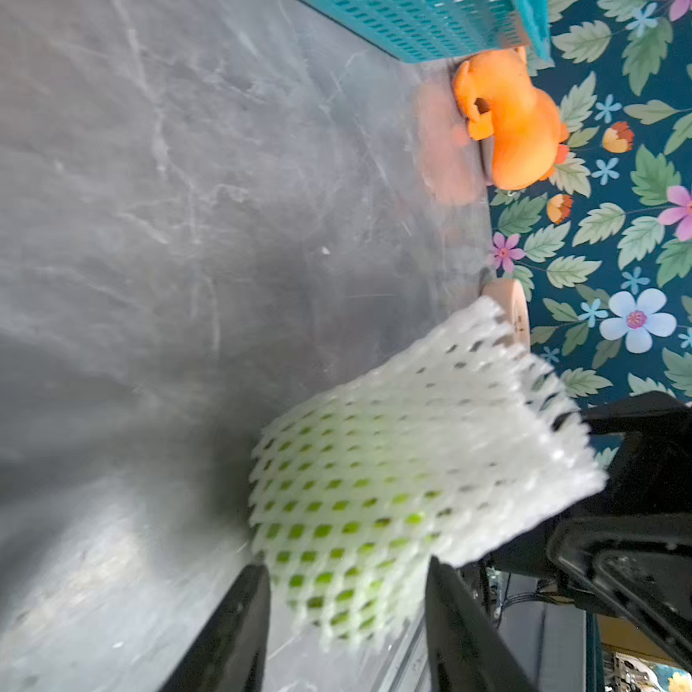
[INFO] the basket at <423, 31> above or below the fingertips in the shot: above
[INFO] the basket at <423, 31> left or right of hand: right
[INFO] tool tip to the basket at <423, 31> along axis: 25.3 centimetres
